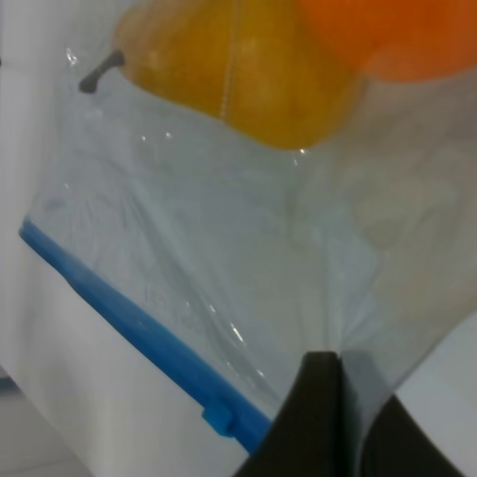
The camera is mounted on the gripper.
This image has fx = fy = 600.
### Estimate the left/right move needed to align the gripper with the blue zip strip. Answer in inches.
1.7 inches left.

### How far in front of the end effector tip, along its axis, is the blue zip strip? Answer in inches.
Approximately 5.5 inches.

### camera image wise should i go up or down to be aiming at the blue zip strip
Down.

